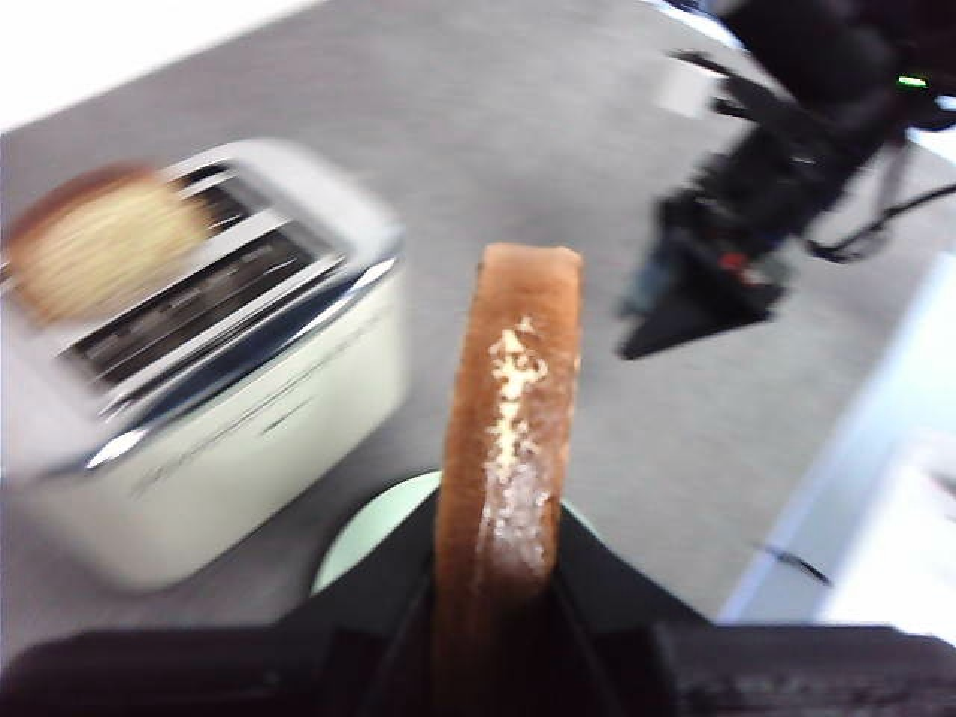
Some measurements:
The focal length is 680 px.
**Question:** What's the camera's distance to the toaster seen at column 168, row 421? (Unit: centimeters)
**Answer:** 32.6 cm

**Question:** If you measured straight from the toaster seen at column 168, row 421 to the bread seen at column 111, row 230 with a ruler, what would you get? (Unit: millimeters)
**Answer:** 112 mm

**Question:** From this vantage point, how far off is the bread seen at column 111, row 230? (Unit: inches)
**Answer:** 14.1 in

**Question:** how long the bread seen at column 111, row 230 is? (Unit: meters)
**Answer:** 0.097 m

